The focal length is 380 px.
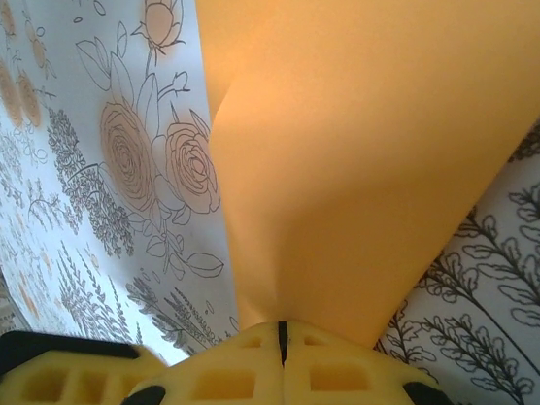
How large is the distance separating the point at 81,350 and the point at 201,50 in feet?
0.309

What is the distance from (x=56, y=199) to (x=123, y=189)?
0.101m

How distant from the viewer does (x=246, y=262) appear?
95 mm

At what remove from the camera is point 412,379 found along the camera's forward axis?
0.063 m

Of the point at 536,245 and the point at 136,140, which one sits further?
the point at 136,140

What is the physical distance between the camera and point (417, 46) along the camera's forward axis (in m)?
0.050

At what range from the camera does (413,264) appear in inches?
2.51

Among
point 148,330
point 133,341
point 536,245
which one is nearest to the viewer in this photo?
point 536,245

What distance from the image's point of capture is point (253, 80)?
74 millimetres

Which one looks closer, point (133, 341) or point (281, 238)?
point (281, 238)

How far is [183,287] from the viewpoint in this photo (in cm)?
13.3

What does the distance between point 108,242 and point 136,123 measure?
7.8 cm

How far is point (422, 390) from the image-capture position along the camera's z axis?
60 mm

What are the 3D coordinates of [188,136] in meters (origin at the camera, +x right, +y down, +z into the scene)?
(-0.022, -0.018, 0.101)

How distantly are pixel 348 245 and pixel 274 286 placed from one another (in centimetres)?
2.6

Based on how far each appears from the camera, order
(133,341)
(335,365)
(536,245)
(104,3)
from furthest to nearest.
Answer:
(133,341)
(104,3)
(335,365)
(536,245)

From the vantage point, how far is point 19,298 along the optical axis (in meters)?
0.511

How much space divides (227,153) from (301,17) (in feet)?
0.112

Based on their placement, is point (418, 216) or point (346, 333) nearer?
point (418, 216)

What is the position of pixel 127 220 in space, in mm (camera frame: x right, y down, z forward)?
(-56, 7, 151)

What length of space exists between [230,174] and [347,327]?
4.2 cm

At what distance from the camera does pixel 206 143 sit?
0.316ft

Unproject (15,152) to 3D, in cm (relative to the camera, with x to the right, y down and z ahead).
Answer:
(-17.5, -3.4, 26.1)
